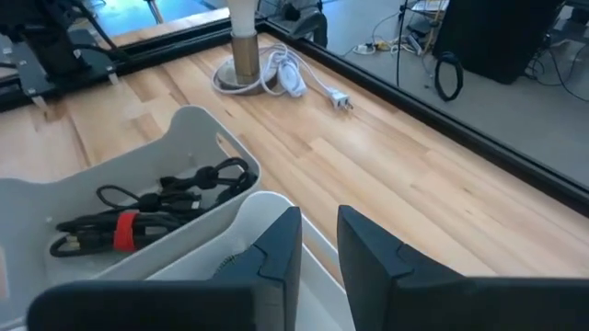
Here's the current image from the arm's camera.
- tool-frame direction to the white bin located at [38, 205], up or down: down
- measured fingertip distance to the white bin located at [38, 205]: 280 mm
